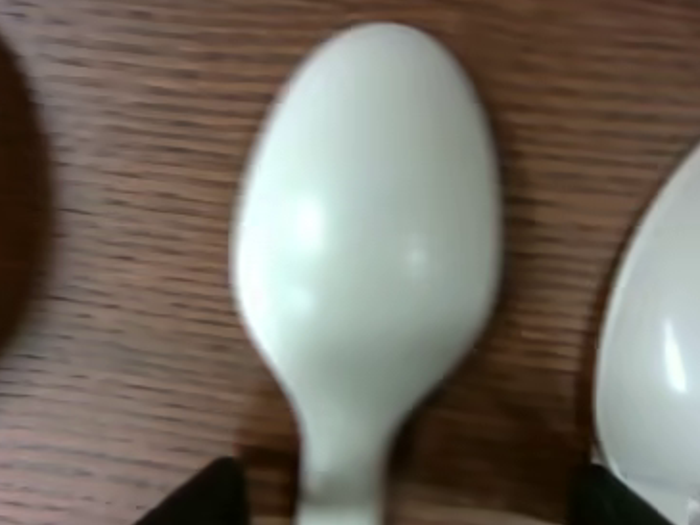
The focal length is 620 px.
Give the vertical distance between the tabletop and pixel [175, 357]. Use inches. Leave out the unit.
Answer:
0.0
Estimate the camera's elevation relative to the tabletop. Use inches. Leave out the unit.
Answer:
3.4
